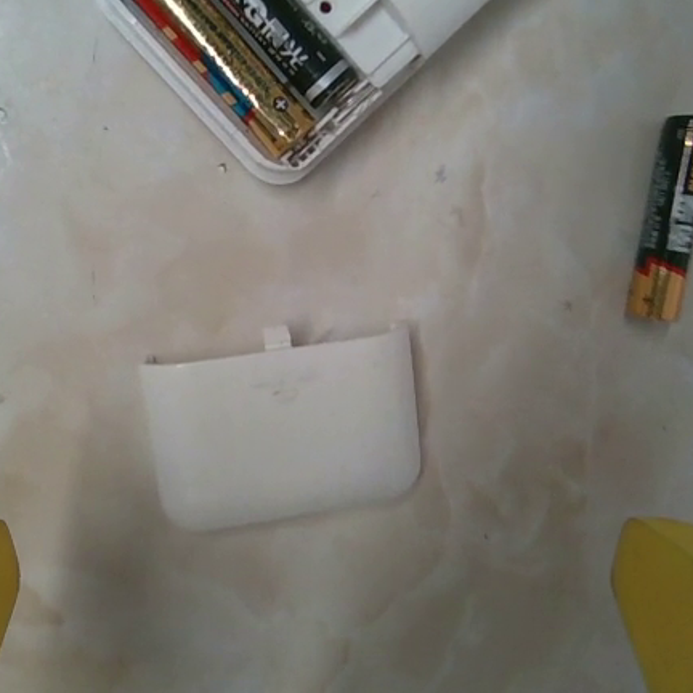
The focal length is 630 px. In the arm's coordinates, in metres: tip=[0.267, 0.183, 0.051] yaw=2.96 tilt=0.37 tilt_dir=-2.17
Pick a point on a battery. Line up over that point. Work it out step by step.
Battery: pixel (674, 196)
Spot straight below the gripper: (284, 461)
Offset right in the picture ≈ 0.079 m
Offset up in the picture ≈ 0.055 m
Picture right, in the arm's axes = (cos(yaw), sin(yaw)) = (cos(2.96), sin(2.96)) = (-0.984, 0.181)
Picture up, in the arm's axes = (-sin(yaw), cos(yaw)) = (-0.181, -0.984)
Move = offset right × picture right + offset up × picture up = 0.079 × (-0.984, 0.181) + 0.055 × (-0.181, -0.984) = (-0.088, -0.040) m
Goal = tip + move = (0.267, 0.183) + (-0.088, -0.040) = (0.179, 0.143) m
Distance to move = √((-0.088)² + (-0.040)²) = 0.097 m
Lined up before moving (within 0.02 m)? 0.097 ≥ 0.02, so no
